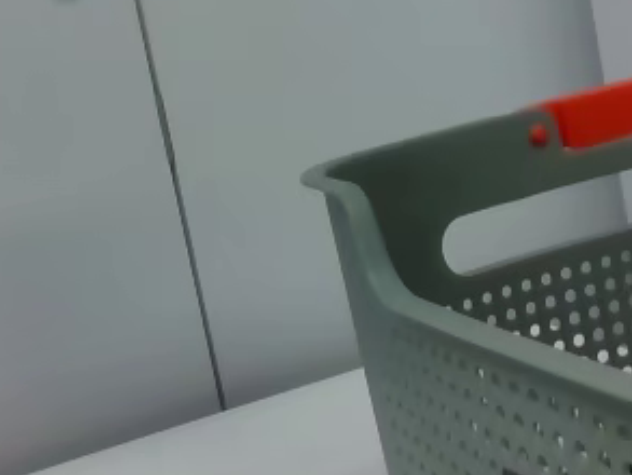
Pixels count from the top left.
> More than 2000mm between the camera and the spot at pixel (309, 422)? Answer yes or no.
No
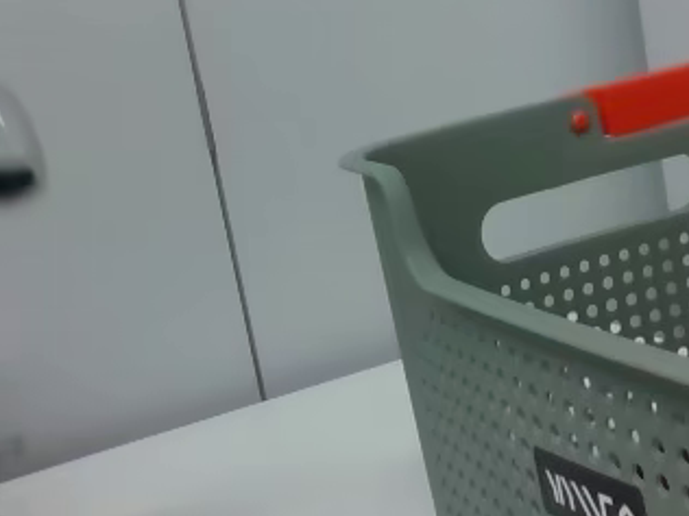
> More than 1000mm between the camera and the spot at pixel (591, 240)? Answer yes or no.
No
